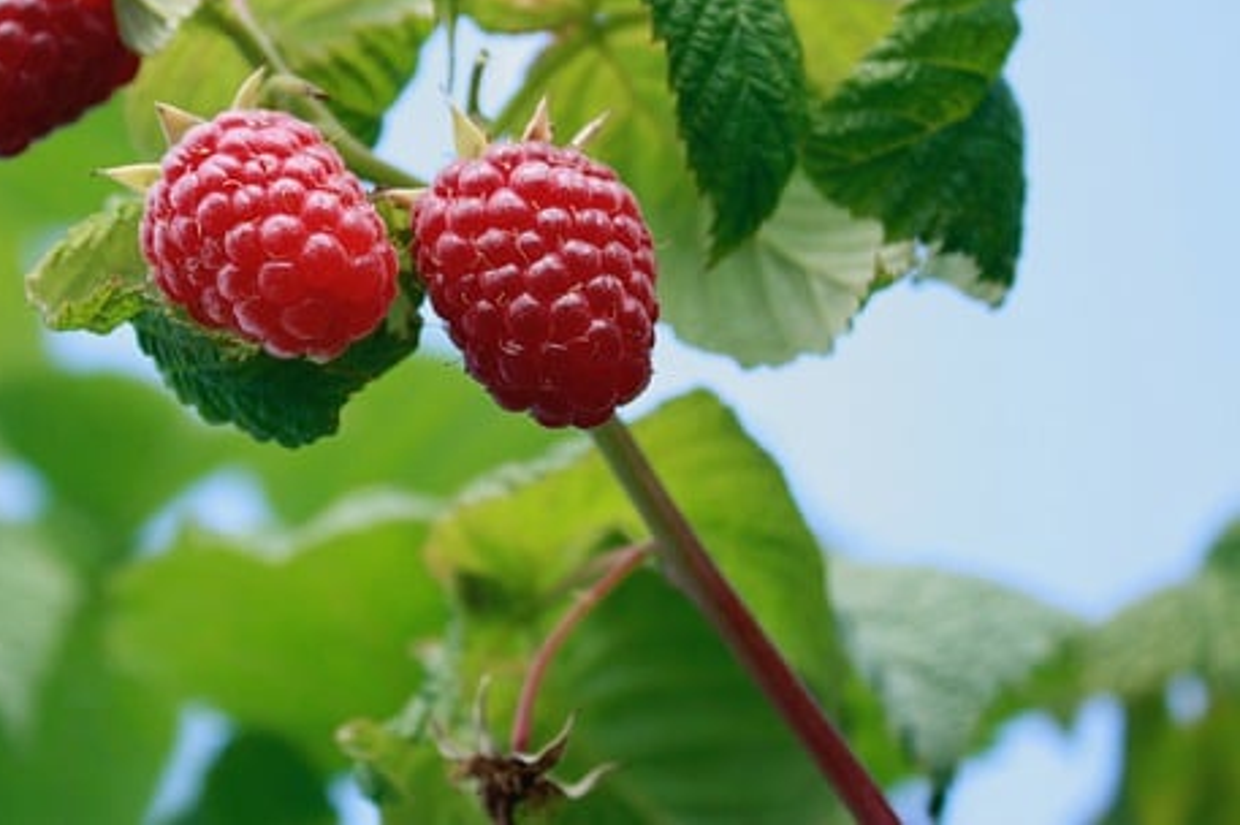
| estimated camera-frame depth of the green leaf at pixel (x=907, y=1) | 12 in |
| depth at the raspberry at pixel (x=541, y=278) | 11 in |
